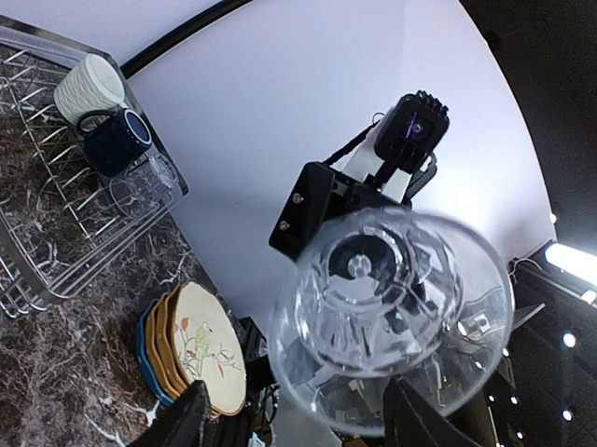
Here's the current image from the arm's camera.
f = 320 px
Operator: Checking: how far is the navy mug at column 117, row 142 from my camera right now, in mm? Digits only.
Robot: 423
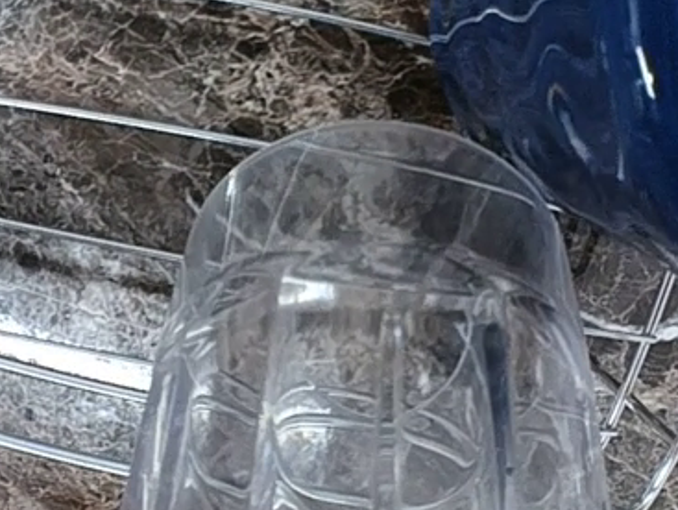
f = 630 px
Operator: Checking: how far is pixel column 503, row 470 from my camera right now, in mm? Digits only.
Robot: 72
